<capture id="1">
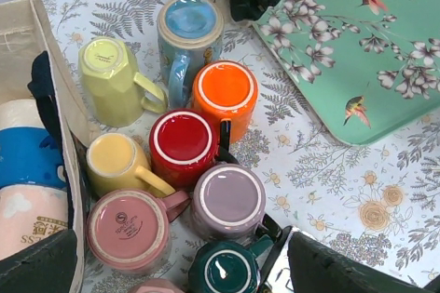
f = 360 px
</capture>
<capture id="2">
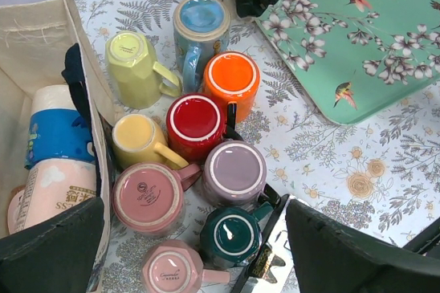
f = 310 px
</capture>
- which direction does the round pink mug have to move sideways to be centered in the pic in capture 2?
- Right
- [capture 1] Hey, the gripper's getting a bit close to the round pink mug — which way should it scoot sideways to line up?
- Left
